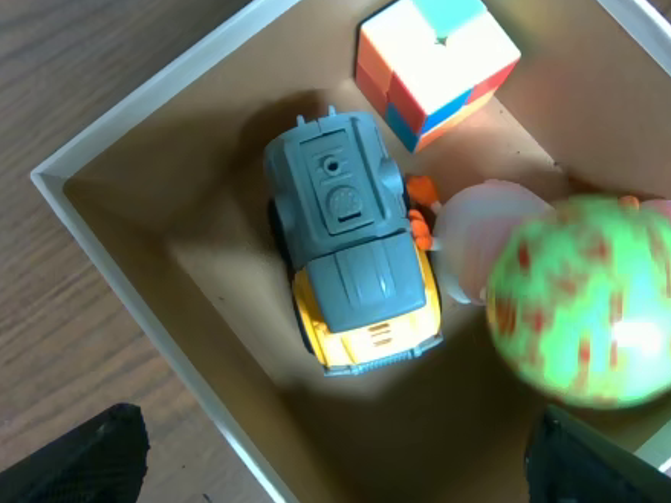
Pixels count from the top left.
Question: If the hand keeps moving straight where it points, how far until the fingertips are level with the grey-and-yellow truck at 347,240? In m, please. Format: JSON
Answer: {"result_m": 0.091}

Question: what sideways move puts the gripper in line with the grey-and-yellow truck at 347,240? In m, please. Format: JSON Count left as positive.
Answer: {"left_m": -0.008}

